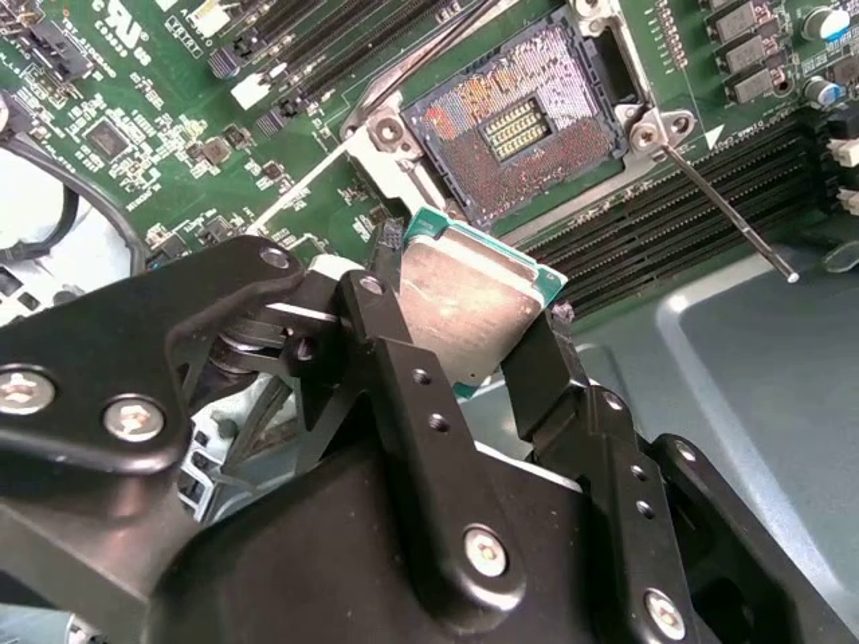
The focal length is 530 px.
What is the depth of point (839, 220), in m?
0.194
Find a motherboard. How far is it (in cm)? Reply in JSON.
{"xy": [195, 108], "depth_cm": 17.5}
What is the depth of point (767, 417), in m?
0.163
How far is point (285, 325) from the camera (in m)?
0.110
